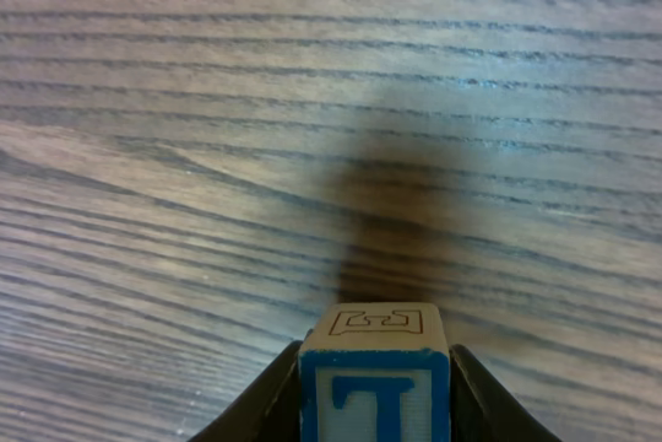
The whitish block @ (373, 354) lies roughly 2 centimetres from the fingertips.
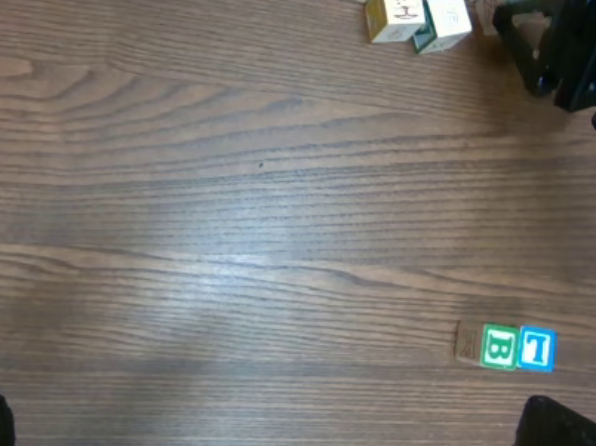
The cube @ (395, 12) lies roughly 34 centimetres from the fingertips.
